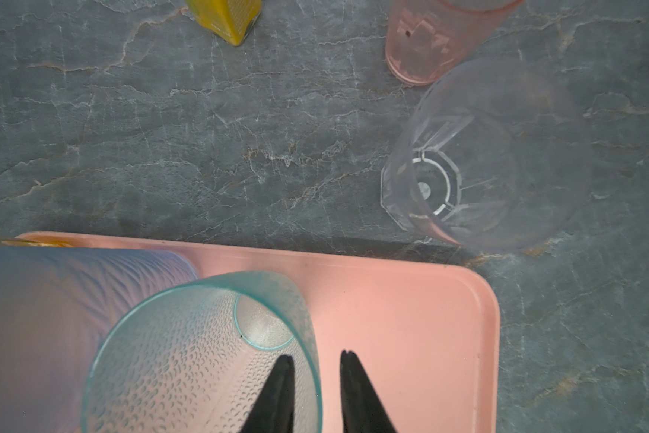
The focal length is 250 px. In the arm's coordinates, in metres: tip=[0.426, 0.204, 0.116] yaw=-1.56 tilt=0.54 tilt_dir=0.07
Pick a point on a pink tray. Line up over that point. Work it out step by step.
Pink tray: pixel (414, 314)
Spot straight below the gripper: (312, 365)
Gap right in the image: about 0.075 m
Gap up in the image: about -0.009 m (measured in the arm's xy plane; from this camera angle, the point appears above the landing spot)
Image right, in the arm's axes = (cos(yaw), sin(yaw)) = (cos(-1.56), sin(-1.56)) = (0.011, -1.000)
Image up, in the arm's axes = (-sin(yaw), cos(yaw)) = (1.000, 0.011)
Move = gap right * image right + gap up * image up = 0.075 * (0.011, -1.000) + (-0.009) * (1.000, 0.011) = (-0.008, -0.075) m
Target = tip + move = (0.426, 0.204) + (-0.008, -0.075) = (0.418, 0.129) m
Distance to move = sqrt((-0.008)^2 + (-0.075)^2) = 0.075 m
Already lined up (within 0.02 m)? 0.075 >= 0.02, so no
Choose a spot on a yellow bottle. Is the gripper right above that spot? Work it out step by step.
Yellow bottle: pixel (228, 17)
Spot straight below the gripper: (312, 365)
Gap right in the image: about -0.062 m
Gap up in the image: about 0.195 m
Image right, in the arm's axes = (cos(yaw), sin(yaw)) = (cos(-1.56), sin(-1.56)) = (0.011, -1.000)
Image up, in the arm's axes = (-sin(yaw), cos(yaw)) = (1.000, 0.011)
Move = gap right * image right + gap up * image up = -0.062 * (0.011, -1.000) + 0.195 * (1.000, 0.011) = (0.194, 0.064) m
Target = tip + move = (0.426, 0.204) + (0.194, 0.064) = (0.620, 0.268) m
Distance to move = sqrt(0.194^2 + 0.064^2) = 0.204 m
Lined up (within 0.02 m)? 0.204 >= 0.02, so no
